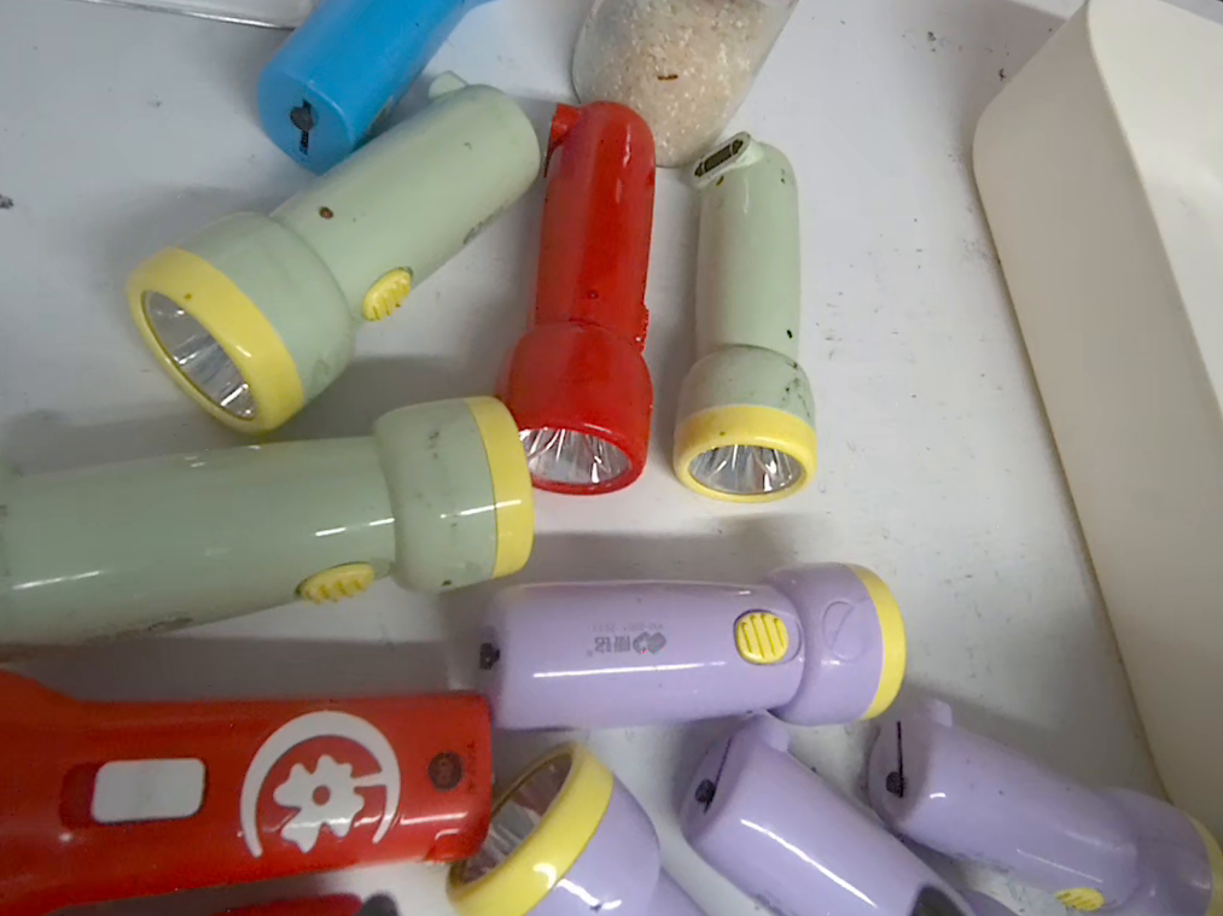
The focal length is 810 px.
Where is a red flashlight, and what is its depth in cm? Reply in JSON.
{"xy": [578, 390], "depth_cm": 21.9}
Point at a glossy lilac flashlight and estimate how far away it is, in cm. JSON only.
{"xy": [772, 827], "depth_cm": 21.6}
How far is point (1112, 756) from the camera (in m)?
0.33
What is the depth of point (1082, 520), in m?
0.34
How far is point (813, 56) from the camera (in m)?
0.38
